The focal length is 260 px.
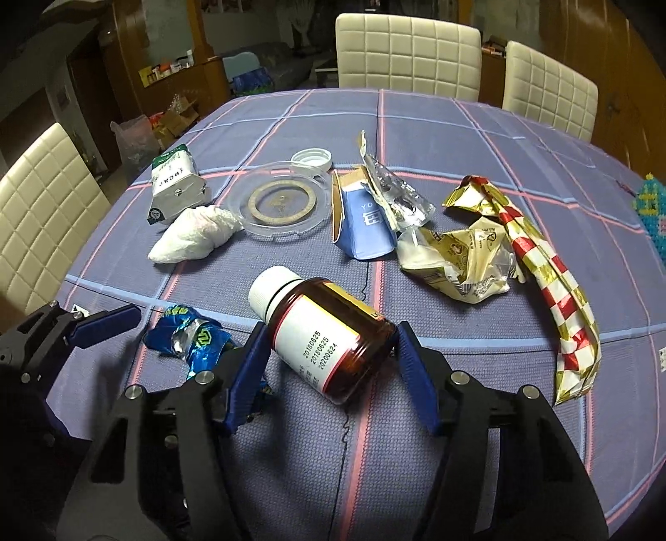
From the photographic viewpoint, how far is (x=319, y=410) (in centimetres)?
11.5

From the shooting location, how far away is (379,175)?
0.572 feet

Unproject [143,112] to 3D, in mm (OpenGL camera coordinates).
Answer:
(-1903, 1563, -1699)

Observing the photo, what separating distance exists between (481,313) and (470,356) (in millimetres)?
31

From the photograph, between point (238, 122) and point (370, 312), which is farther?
point (238, 122)

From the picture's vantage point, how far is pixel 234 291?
16.2 cm

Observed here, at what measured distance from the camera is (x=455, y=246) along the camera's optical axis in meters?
0.139

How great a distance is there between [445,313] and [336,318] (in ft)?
0.261

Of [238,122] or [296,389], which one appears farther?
[238,122]

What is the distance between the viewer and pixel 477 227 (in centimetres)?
14.8

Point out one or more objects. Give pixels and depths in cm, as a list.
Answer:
- purple checked tablecloth (437, 137): 28.4 cm
- pill bottle (321, 329): 9.7 cm

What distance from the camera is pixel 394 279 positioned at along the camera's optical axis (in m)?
0.160

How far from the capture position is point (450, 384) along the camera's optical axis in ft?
0.228

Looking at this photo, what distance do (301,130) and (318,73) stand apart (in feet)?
10.370

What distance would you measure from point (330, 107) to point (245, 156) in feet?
0.627

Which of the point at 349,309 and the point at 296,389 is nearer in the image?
the point at 349,309

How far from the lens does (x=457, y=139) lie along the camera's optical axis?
28.5 centimetres

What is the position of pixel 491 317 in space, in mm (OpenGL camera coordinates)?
(100, -32, -137)
